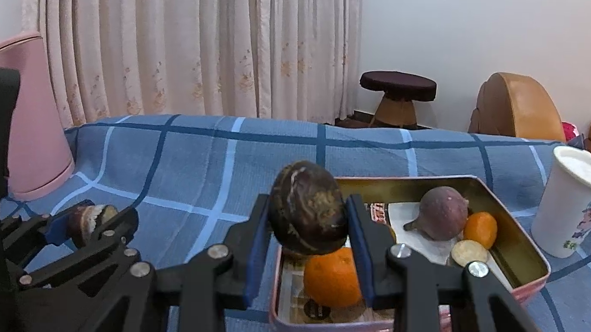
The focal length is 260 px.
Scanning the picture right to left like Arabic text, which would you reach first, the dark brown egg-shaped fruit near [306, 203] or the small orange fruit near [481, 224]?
the small orange fruit
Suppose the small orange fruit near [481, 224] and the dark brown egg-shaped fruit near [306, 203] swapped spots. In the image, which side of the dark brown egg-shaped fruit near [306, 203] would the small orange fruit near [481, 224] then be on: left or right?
left
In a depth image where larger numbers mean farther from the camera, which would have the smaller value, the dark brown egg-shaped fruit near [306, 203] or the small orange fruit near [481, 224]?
the dark brown egg-shaped fruit
